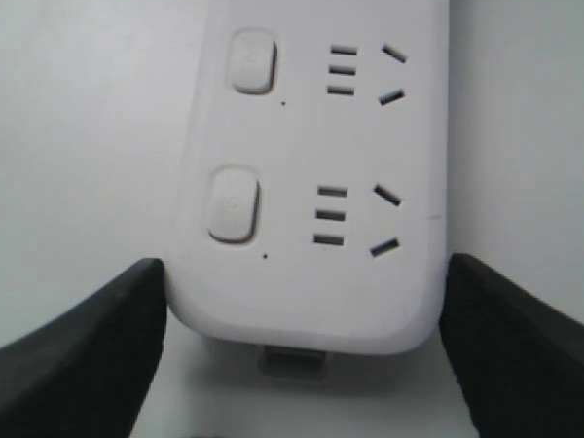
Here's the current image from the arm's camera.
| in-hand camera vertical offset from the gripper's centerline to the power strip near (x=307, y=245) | 2.4 centimetres up |
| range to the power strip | 10.2 centimetres |
